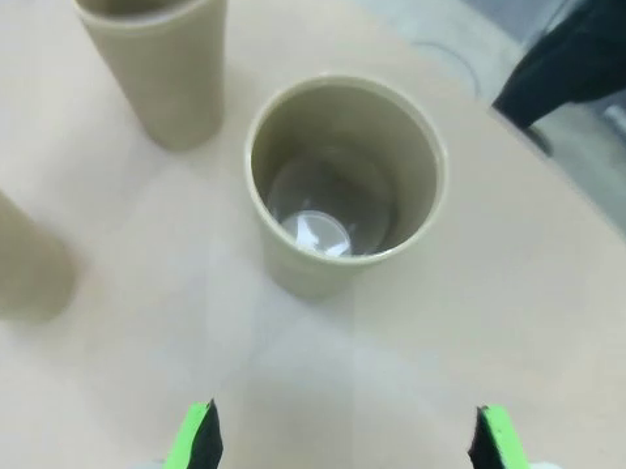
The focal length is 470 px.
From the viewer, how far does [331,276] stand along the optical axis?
0.749ft

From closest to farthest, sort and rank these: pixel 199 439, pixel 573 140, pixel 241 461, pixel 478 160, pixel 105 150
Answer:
pixel 199 439
pixel 241 461
pixel 105 150
pixel 478 160
pixel 573 140

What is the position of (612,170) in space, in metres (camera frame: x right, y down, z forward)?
(1.071, -0.255, 1.451)

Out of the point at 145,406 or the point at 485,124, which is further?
the point at 485,124

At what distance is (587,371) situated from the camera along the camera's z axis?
340 millimetres

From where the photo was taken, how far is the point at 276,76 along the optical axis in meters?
0.375

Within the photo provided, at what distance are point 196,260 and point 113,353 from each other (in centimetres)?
9.1

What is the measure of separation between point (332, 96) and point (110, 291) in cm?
21.8

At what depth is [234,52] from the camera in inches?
14.85

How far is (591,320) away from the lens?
351mm

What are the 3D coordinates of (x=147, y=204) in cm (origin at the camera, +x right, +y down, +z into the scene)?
(-12.4, -2.4, 33.8)

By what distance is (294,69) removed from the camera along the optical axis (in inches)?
14.88

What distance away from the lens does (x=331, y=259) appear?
7.21 inches

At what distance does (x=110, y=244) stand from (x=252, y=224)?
0.108m

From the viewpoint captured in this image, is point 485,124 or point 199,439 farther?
point 485,124

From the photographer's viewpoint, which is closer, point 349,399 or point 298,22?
point 349,399

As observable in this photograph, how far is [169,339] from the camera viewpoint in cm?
31.6

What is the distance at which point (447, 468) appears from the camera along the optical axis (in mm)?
311

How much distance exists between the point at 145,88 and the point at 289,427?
0.792ft

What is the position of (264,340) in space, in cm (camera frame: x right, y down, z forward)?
(-3.4, 7.4, 32.3)

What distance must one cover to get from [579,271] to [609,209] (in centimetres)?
131.7

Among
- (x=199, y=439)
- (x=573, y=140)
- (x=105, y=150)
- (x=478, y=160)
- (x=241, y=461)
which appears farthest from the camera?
(x=573, y=140)

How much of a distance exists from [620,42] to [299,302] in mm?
799
